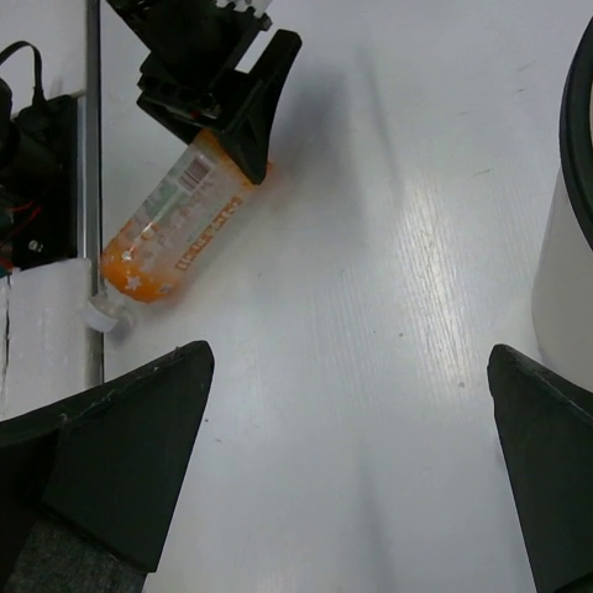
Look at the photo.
<question>From the tips of the fingers, how far is it to the bottle at (146,260)?</question>
<answer>Distance from the fingertips to the bottle at (146,260): 0.322 metres.</answer>
